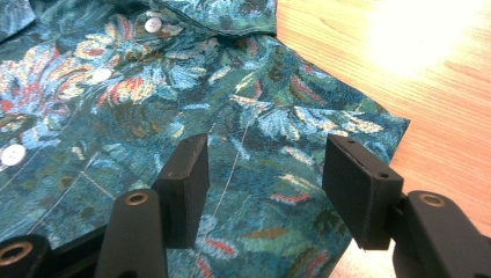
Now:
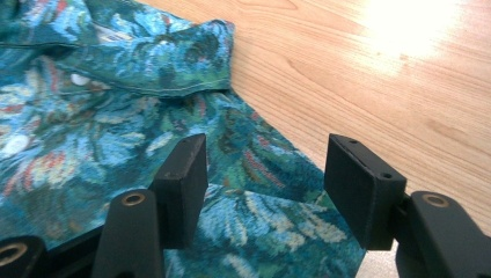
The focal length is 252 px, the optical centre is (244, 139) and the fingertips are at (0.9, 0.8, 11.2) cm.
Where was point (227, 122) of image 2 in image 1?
[277, 56]
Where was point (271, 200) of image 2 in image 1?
[317, 111]
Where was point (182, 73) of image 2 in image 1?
[238, 21]
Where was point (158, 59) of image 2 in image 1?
[217, 10]
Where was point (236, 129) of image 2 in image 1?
[285, 60]
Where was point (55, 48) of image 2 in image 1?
[127, 7]
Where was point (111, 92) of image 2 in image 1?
[177, 37]
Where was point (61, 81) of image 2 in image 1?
[134, 31]
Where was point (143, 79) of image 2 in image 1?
[207, 23]
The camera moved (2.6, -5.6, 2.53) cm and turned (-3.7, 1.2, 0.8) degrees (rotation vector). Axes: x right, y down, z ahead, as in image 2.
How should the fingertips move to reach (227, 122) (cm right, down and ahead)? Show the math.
Match in image 1: (277, 56)
Lens distortion: small
Without the rotation = (277, 56) rotated by (3.7, -1.2, -0.8) degrees = (271, 37)
Shift in y = 37 - 122 = -85 px
Pixels from centre = 37 - 139 = -102 px
Depth = (focal length · move down - pixels from centre · move ahead) / shift = (252 · (-5.6) - (-102) · 2.53) / (-85) = (-1411.2 - (-258.06)) / (-85) = -1153.14 / (-85) = 13.6 cm
Right of the camera = (x - centre x) · depth / focal length = (227 - 244) · 13.6 / 252 = -0.9 cm
Down from the camera = (y - centre y) · depth / focal length = (122 - 139) · 13.6 / 252 = -0.9 cm
Offset = (right, down, depth) - fingertips = (-0.9, -0.9, 13.6) - (0.9, 0.8, 11.2) = (-1.8, -1.7, 2.4) cm
Is that point where the fingertips would close? no
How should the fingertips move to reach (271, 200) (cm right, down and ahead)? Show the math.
Match in image 1: (317, 111)
Lens distortion: small
Without the rotation = (317, 111) rotated by (3.7, -1.2, -0.8) degrees = (311, 94)
Shift in y = 94 - 200 = -106 px
Pixels from centre = 94 - 139 = -45 px
Depth = (focal length · move down - pixels from centre · move ahead) / shift = (252 · (-5.6) - (-45) · 2.53) / (-106) = (-1411.2 - (-113.85)) / (-106) = -1297.35 / (-106) = 12.2 cm
Right of the camera = (x - centre x) · depth / focal length = (271 - 244) · 12.2 / 252 = 1.3 cm
Down from the camera = (y - centre y) · depth / focal length = (200 - 139) · 12.2 / 252 = 3.0 cm
Offset = (right, down, depth) - fingertips = (1.3, 3.0, 12.2) - (0.9, 0.8, 11.2) = (0.4, 2.2, 1.0) cm
Is that point where the fingertips would close? no
